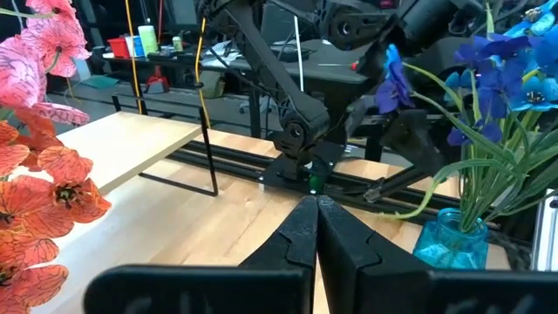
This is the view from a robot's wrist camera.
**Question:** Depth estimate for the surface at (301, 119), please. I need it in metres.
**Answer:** Roughly 0.470m from the viewpoint.

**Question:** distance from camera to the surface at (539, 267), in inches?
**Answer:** The surface at (539, 267) sits about 13.6in away.

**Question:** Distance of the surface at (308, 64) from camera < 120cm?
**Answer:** yep

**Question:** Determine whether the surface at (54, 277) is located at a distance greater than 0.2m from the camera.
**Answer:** nope

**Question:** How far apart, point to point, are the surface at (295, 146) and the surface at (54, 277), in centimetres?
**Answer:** The distance is about 40.8cm.

